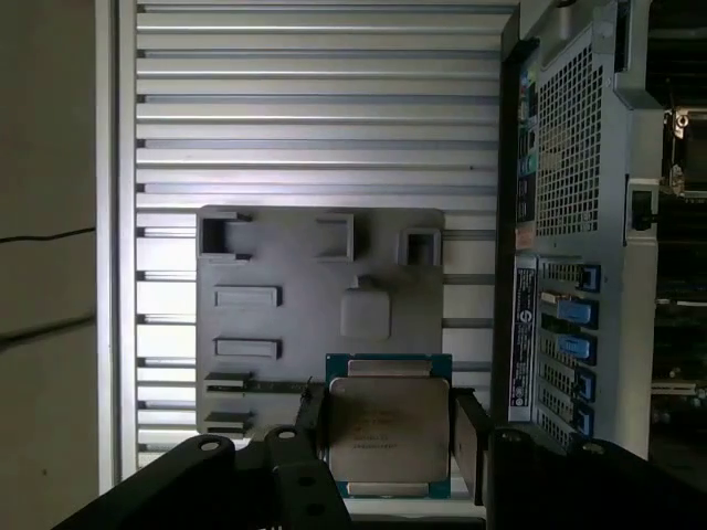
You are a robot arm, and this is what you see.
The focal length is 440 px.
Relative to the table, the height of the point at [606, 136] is 15.1 cm.
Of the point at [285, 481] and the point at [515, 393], the point at [515, 393] is lower.
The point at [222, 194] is 0.0 cm above the table.
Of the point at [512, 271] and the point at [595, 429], the point at [595, 429] is higher.
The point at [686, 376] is 2.0 cm above the table.
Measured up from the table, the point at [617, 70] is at 15.4 cm.
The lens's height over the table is 38.9 cm.
